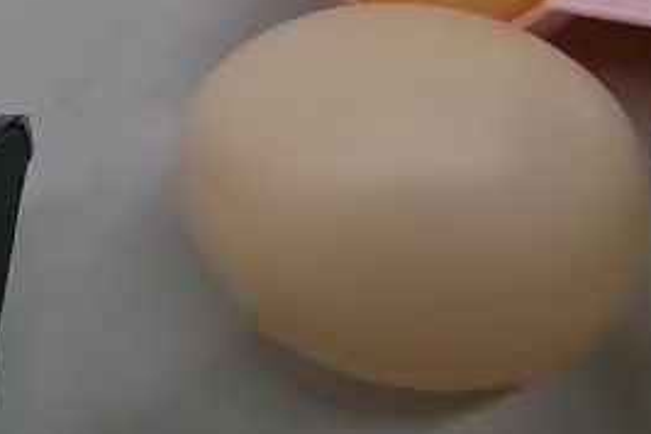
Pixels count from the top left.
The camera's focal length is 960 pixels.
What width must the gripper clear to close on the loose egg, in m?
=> 0.043
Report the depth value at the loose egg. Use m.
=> 0.081
